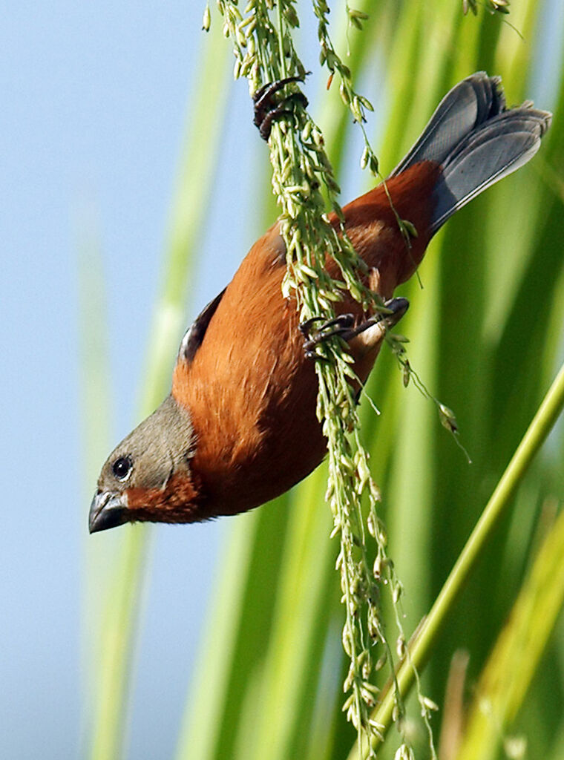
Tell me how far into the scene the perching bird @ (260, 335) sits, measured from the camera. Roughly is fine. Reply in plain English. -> Estimated at 27 centimetres.
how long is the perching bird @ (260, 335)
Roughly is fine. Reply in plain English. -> About 10 centimetres, I think.
